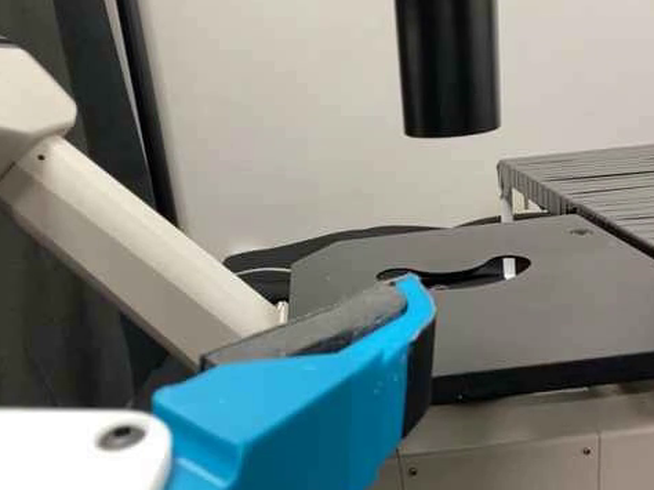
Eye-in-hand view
The z-distance from the camera to the point at (x=329, y=184) is 45 inches.
The z-distance from the camera to the point at (x=311, y=62) is 43 inches.
The z-distance from the camera to the point at (x=291, y=86) is 43 inches.
The z-distance from the camera to the point at (x=224, y=24) is 42 inches.
The z-distance from the camera to the point at (x=242, y=137) is 44 inches.
The z-distance from the camera to the point at (x=335, y=33) is 42 inches.
The camera is separated from the point at (x=636, y=118) by 43 inches.
In the real scene, the point at (x=311, y=62) and the point at (x=291, y=86) are separated by 2 inches, point to point.
